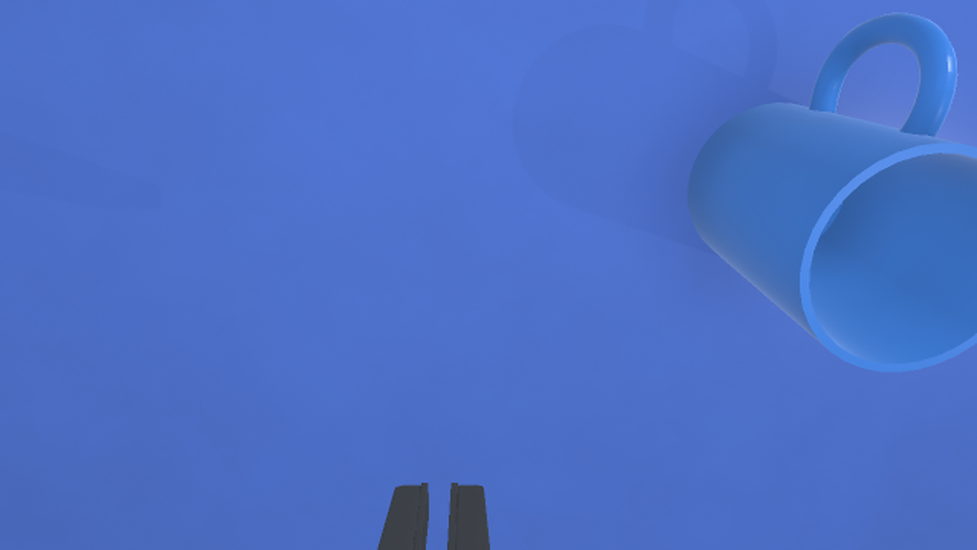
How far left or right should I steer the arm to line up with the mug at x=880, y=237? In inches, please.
It comes to 6.9 inches to the right.
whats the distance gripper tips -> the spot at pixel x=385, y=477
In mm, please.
It's 194 millimeters.
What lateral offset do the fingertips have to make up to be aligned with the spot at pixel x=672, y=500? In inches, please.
Around 4.4 inches to the right.
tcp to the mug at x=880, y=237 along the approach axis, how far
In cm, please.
About 12.8 centimeters.
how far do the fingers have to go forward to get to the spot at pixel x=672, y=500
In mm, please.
164 millimeters in the pointing direction.
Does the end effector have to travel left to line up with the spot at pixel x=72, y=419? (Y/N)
Y.
